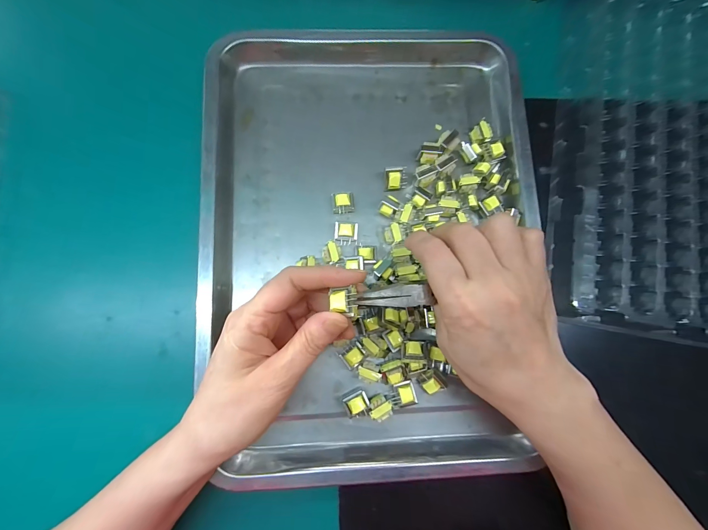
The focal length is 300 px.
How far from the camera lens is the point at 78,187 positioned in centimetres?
31.0

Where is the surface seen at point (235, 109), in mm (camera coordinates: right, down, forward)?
(-111, -146, 282)

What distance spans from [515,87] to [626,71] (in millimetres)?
119

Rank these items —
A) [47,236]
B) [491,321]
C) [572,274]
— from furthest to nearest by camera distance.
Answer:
1. [47,236]
2. [572,274]
3. [491,321]

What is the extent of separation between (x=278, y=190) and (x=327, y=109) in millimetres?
94

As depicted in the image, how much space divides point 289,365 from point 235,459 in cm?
12.1

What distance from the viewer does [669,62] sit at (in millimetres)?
297

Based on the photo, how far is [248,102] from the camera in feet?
0.941

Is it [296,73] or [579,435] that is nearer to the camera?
[579,435]

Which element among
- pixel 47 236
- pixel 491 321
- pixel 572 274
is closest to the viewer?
pixel 491 321

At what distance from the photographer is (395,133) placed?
0.963 ft

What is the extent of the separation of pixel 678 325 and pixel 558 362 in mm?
156

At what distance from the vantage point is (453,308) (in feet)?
0.574

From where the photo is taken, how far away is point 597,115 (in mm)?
286

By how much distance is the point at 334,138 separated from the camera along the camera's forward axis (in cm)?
29.1

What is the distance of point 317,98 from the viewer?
294 mm

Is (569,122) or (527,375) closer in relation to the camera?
(527,375)

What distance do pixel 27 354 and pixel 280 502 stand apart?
26.3 centimetres

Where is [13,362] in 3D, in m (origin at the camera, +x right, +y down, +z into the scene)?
(-0.300, 0.086, 0.267)

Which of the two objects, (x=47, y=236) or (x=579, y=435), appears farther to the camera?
(x=47, y=236)

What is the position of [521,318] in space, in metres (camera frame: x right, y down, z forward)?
(0.096, 0.031, 0.173)

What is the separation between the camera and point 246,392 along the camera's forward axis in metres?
0.164

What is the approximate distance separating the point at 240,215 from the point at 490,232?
0.672ft
